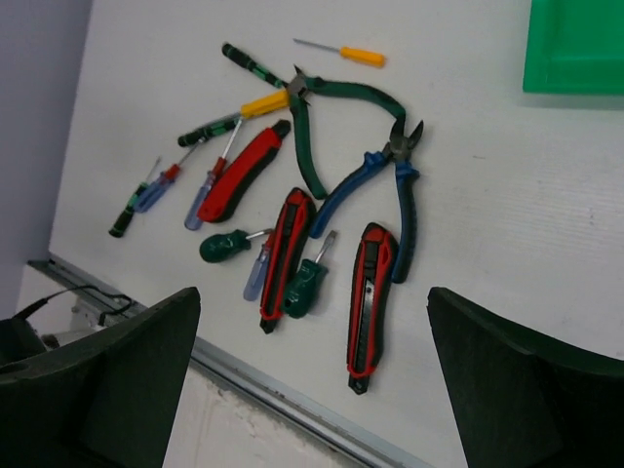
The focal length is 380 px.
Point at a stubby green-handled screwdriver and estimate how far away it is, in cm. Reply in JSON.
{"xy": [302, 290], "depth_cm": 37.9}
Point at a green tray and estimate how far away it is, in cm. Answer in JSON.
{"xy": [575, 48], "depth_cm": 28.9}
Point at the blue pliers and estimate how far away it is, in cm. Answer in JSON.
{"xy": [400, 146], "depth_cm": 34.4}
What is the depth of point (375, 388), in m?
0.362
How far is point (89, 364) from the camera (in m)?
0.078
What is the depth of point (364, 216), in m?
0.376
